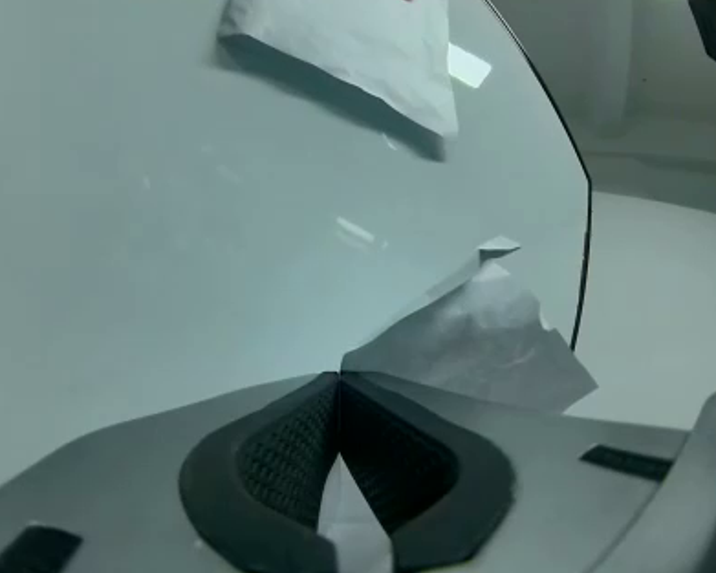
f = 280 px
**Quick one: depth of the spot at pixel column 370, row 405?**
9.4 centimetres.

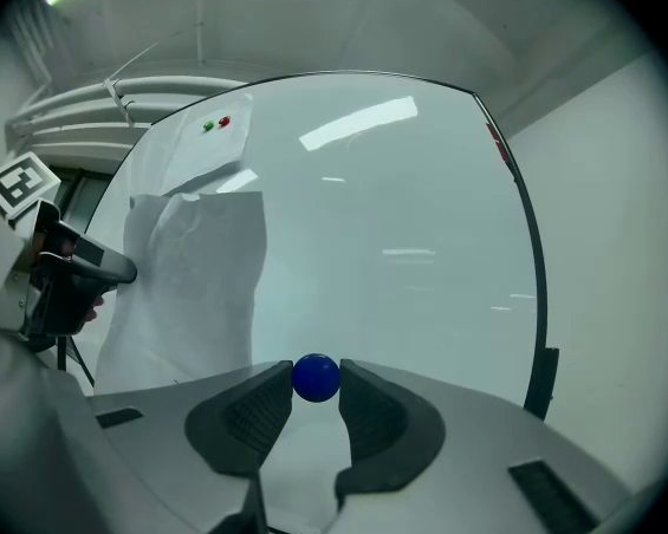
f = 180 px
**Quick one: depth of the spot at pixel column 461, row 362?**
14.4 centimetres.

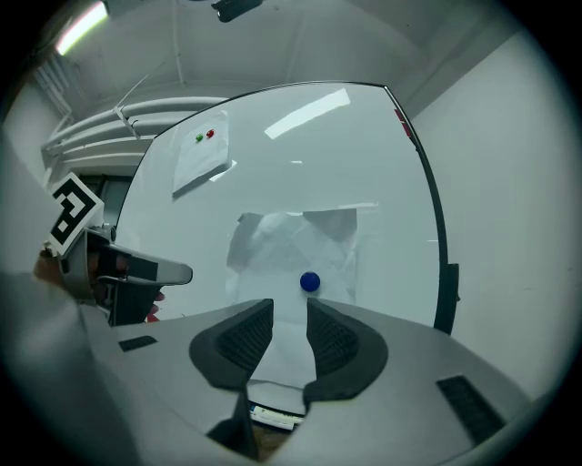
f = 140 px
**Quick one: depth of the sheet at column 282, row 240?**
22.1 centimetres.

